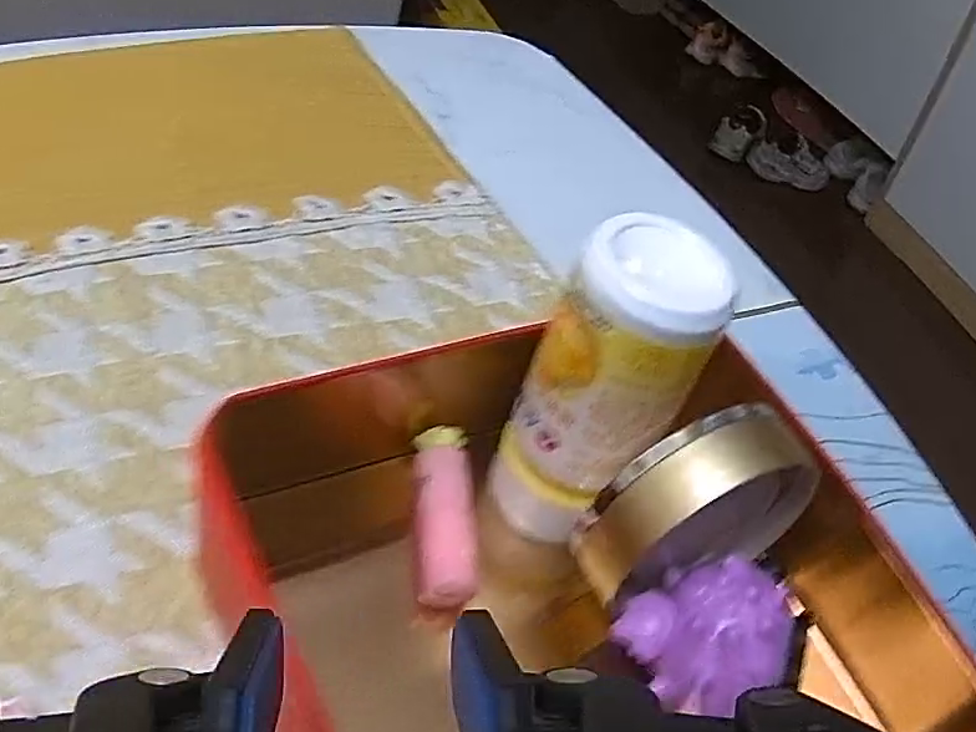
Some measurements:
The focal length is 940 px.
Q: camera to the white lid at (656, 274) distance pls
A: 236 millimetres
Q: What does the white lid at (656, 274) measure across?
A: 43 millimetres
